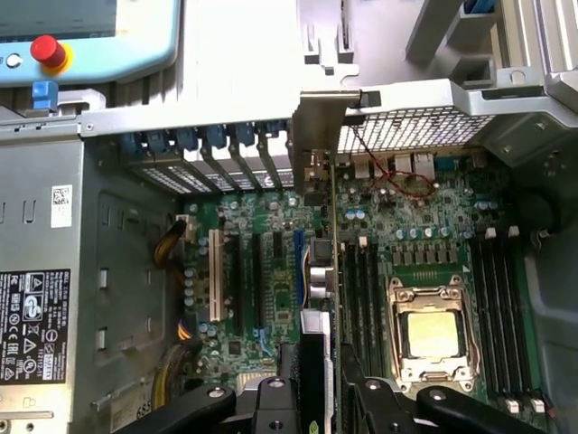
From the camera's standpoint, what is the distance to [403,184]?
0.347 metres

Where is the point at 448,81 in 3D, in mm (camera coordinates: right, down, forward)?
(92, -80, 202)

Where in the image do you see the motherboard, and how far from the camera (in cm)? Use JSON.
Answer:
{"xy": [257, 272], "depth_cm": 34.0}

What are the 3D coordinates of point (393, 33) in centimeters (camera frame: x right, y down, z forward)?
(11.4, -20.4, 38.4)

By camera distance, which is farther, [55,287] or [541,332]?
[541,332]

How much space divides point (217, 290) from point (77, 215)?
150 millimetres

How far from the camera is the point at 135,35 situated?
380mm

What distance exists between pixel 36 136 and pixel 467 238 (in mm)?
350

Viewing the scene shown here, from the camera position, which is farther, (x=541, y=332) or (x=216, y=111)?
(x=541, y=332)

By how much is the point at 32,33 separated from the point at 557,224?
0.565 m

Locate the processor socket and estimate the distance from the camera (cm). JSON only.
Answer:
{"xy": [433, 330], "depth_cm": 31.8}

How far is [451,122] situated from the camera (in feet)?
0.852

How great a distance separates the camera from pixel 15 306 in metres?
0.206

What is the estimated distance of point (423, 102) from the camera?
202 mm

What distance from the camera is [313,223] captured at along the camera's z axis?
35.0 centimetres

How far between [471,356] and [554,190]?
0.158m

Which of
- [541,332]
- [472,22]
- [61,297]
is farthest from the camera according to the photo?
[472,22]

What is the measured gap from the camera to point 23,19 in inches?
16.01

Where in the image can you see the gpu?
(321,272)

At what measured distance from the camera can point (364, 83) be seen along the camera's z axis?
38.1 cm
